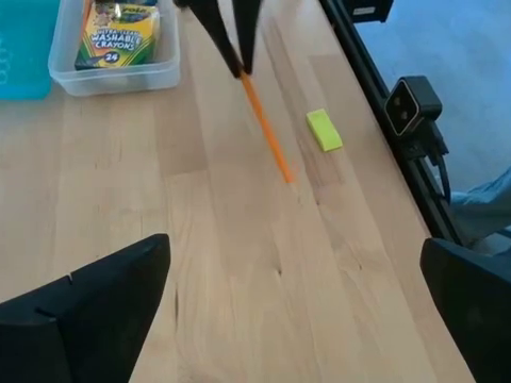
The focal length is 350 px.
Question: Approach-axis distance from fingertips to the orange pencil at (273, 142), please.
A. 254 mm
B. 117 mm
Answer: A

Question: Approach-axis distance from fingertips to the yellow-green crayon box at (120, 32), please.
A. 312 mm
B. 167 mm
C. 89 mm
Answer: A

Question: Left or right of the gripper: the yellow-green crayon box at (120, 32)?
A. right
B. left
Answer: B

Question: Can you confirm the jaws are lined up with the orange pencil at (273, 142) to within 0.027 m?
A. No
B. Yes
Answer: B

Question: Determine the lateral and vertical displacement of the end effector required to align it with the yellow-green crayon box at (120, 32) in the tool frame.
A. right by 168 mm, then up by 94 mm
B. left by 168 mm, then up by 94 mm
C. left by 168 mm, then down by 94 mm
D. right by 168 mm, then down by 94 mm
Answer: B

